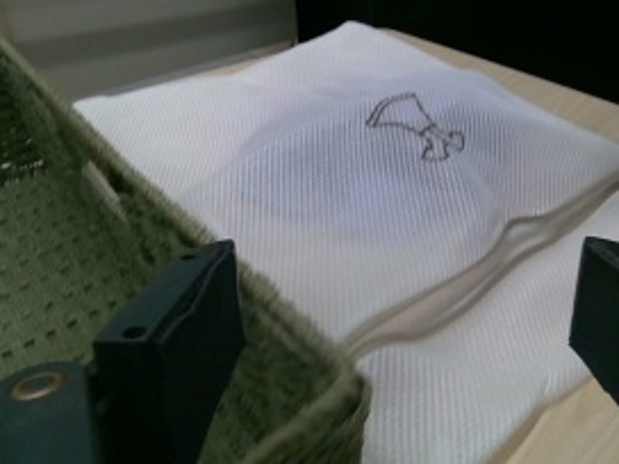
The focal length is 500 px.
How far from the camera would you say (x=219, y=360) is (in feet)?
0.29

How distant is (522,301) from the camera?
29.3 cm

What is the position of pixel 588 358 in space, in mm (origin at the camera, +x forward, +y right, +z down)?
(89, 54, 24)

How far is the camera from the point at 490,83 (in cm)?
51.2

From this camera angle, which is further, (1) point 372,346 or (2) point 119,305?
(2) point 119,305

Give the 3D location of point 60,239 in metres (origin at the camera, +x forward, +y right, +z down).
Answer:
(0.351, -0.167, 0.006)

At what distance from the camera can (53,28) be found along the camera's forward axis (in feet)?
4.50

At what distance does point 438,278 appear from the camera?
0.29 m

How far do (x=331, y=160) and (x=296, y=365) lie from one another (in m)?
0.27

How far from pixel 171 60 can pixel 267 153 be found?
1.36 metres

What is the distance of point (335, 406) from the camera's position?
0.12 metres

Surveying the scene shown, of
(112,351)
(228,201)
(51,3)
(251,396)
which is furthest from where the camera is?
(51,3)

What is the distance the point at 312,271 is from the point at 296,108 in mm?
248

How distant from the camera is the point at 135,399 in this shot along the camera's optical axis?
0.222 ft

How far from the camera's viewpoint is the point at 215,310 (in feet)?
0.29

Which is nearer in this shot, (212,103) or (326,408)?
(326,408)

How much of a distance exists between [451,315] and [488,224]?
0.281 ft

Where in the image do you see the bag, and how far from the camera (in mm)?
[378, 180], 376 mm
